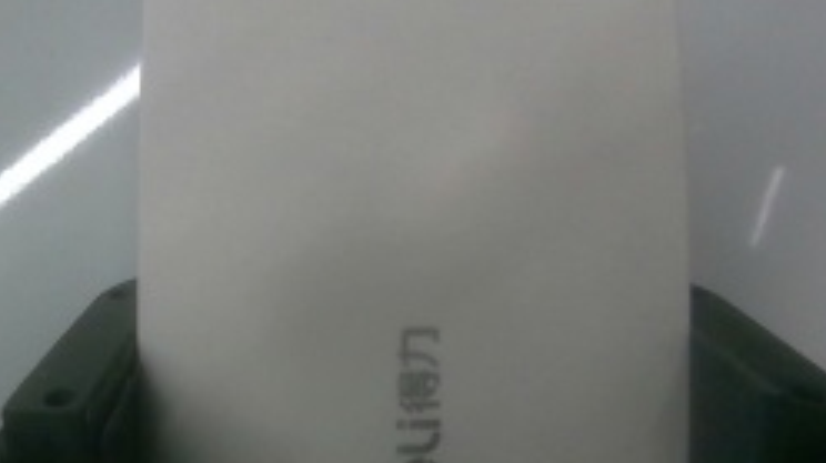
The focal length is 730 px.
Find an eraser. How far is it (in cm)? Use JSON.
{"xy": [404, 291], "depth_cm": 8.3}
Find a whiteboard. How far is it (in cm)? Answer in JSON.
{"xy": [821, 28], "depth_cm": 11.4}
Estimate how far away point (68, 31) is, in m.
0.10
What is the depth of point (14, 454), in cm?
6.9
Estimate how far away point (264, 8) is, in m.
0.08
